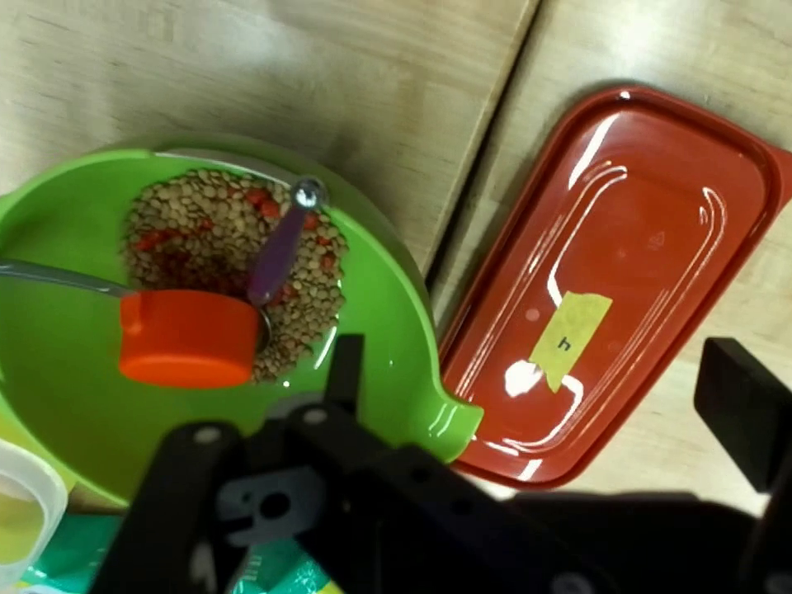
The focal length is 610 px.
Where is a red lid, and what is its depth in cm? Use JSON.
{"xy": [637, 214], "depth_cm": 29.3}
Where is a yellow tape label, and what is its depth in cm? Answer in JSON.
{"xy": [577, 330], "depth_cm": 32.8}
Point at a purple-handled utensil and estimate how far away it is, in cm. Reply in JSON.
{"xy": [278, 255], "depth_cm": 25.1}
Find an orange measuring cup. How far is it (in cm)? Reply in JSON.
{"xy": [189, 338], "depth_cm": 27.7}
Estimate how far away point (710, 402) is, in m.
0.155
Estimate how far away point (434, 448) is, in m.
0.276
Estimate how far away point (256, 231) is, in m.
0.302
